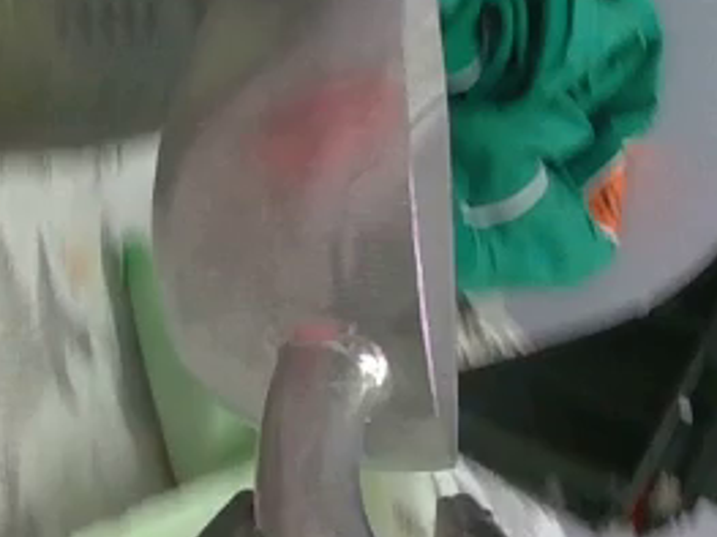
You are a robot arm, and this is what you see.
(1) Determine the distance from the spot at 557,47 to the spot at 625,200. Use m.
Solution: 0.153 m.
(2) need distance the spot at 688,478 to the spot at 535,99
Use m.
Solution: 0.308 m.
(3) In the actual world, the spot at 233,243 is how far from the spot at 104,440? Use m.
Solution: 0.280 m.
(4) How much distance separates the camera from the spot at 233,243? Use m.
Solution: 0.154 m.
(5) Find out if the spot at 516,44 is farther than 1 m from the camera
Solution: No.
(6) What's the range from the camera to the spot at 625,200? Use m.
Solution: 0.765 m.
(7) Measured from the camera, is the spot at 688,478 farther than the spot at 557,47?
Solution: No.
(8) Which of the spot at 535,99 and the spot at 104,440 is the camera farther from?
Solution: The spot at 535,99.
